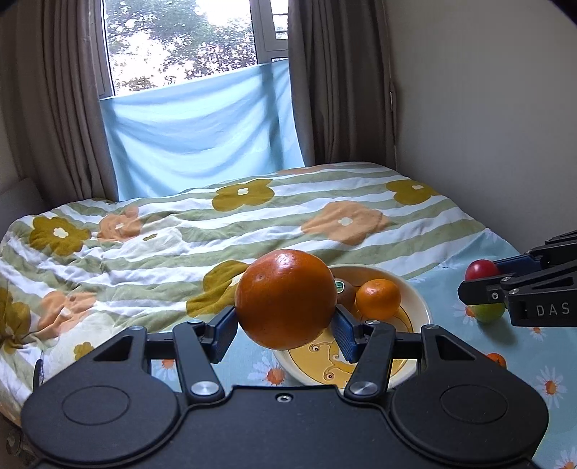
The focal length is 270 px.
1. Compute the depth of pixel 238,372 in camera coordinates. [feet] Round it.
around 1 foot
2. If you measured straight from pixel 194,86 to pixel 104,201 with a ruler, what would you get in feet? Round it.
around 3 feet
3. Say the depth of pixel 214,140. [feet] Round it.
around 5 feet
